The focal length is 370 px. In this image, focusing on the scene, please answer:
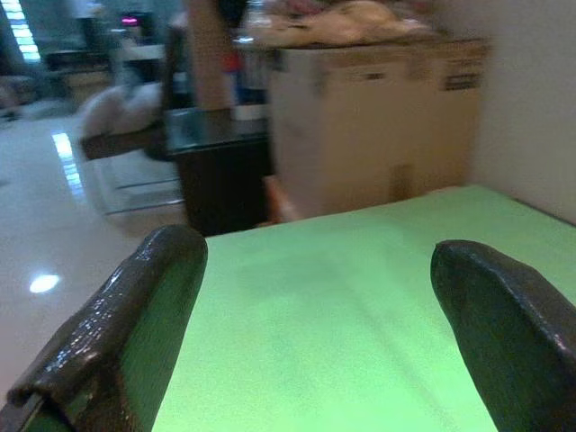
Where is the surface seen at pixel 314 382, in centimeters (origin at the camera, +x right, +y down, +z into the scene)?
(1.9, 14.3, 31.3)

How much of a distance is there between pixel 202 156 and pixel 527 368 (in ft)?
2.982

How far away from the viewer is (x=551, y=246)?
0.499 metres

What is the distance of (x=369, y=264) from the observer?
467 mm

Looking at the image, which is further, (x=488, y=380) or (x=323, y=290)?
(x=323, y=290)

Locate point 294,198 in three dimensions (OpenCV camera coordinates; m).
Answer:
(0.004, -0.040, 0.821)

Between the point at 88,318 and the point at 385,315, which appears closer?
the point at 88,318

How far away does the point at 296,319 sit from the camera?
381mm

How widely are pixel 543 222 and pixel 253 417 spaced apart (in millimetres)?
517

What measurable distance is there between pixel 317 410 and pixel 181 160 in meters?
0.741

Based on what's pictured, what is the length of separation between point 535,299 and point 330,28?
2.187 feet

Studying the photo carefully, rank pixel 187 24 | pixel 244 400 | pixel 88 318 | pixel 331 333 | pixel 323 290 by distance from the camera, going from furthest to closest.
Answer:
pixel 187 24, pixel 323 290, pixel 331 333, pixel 244 400, pixel 88 318

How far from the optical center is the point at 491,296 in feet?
0.248

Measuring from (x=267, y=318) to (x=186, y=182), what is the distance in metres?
0.627

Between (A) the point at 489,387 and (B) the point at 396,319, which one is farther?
(B) the point at 396,319

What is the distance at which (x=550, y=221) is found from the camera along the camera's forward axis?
1.830 feet

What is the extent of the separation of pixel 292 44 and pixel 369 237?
409 mm

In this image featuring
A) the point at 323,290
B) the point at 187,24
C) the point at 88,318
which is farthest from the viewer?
the point at 187,24

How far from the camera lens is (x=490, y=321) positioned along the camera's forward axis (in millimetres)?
76

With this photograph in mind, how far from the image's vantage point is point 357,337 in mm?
359

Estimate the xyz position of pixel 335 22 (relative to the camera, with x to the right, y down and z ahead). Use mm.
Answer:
(73, -338, 630)

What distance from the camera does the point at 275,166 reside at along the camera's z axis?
3.011 ft

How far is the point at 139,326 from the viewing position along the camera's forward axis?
63 mm
